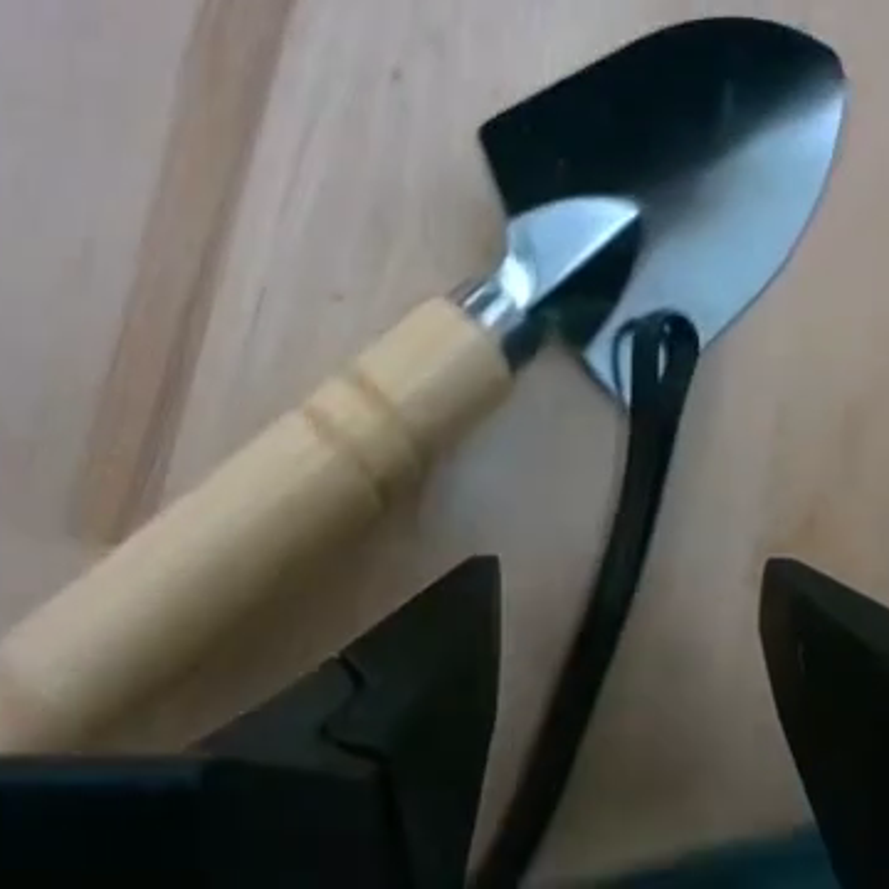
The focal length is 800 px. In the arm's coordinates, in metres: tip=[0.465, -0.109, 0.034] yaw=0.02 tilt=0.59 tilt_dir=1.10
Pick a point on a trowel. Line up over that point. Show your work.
Trowel: pixel (386, 421)
Where the gripper would land: (597, 591)
Gap right in the picture: about -0.034 m
Gap up in the picture: about 0.023 m
Picture right, in the arm's axes = (cos(yaw), sin(yaw)) = (cos(0.02), sin(0.02)) = (1.000, 0.020)
Picture up, in the arm's axes = (-sin(yaw), cos(yaw)) = (-0.020, 1.000)
Move = gap right * picture right + gap up * picture up = -0.034 * (1.000, 0.020) + 0.023 * (-0.020, 1.000) = (-0.034, 0.022) m
New position = tip + move = (0.465, -0.109) + (-0.034, 0.022) = (0.431, -0.087) m
Length of the move = sqrt((-0.034)^2 + 0.022^2) = 0.040 m
Lined up to begin with (within 0.02 m)? 0.040 >= 0.02, so no
